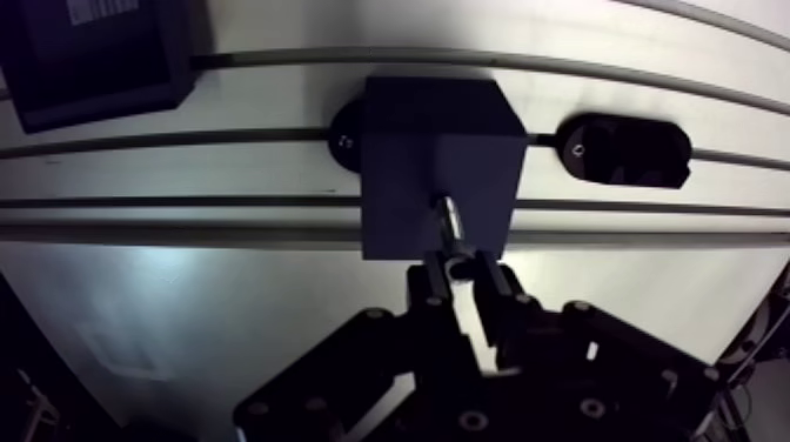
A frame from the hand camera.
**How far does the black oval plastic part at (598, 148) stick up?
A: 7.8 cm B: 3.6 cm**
B

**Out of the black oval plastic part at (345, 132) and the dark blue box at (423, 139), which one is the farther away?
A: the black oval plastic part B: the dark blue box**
A

